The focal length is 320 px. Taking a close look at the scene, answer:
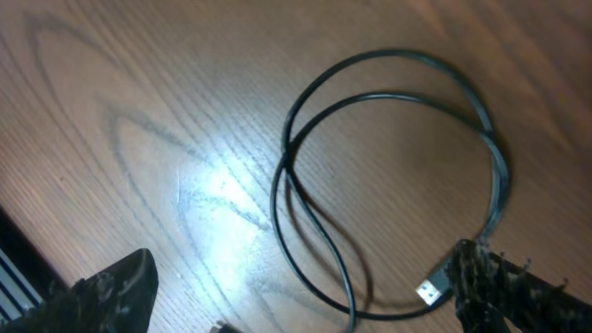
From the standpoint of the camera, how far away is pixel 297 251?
0.818 ft

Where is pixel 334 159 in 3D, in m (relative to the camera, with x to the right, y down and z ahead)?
(0.028, -0.005, 0.234)

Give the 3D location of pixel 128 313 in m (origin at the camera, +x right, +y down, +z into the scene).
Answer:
(-0.045, 0.040, 0.086)

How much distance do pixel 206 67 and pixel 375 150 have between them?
144 mm

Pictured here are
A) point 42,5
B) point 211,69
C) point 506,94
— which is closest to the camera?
point 506,94

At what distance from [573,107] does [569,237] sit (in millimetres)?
83

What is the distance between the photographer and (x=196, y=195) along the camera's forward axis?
26.4 centimetres

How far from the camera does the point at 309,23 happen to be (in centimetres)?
22.6

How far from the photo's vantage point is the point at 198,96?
9.95 inches

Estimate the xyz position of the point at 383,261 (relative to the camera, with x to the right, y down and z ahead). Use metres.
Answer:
(0.064, 0.069, 0.235)

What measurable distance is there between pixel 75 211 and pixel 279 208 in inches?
7.80

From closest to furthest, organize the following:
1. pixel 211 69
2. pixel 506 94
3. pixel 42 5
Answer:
pixel 506 94 < pixel 211 69 < pixel 42 5

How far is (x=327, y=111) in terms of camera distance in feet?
0.756

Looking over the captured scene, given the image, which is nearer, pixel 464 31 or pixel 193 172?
pixel 464 31

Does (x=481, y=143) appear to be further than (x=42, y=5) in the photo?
No

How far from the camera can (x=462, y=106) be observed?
0.211 m

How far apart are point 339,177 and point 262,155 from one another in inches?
2.40

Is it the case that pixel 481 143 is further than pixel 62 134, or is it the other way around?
pixel 62 134

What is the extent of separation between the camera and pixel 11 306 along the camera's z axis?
1.008 ft

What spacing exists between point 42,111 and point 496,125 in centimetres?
37.3

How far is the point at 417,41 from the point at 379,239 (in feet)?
0.460

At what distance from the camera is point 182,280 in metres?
0.277

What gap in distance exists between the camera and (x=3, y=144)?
306 mm
